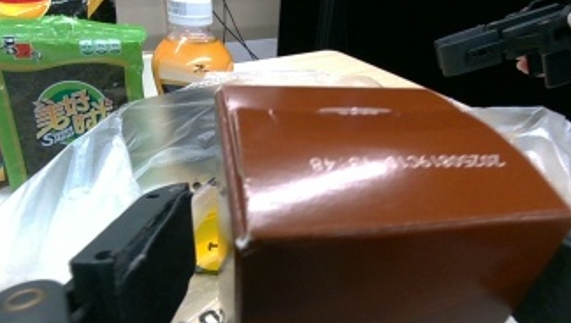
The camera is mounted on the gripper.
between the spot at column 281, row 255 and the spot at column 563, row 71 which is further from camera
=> spot at column 563, row 71
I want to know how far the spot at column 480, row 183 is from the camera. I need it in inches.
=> 2.4
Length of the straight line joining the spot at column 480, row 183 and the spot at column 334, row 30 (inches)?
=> 59.4
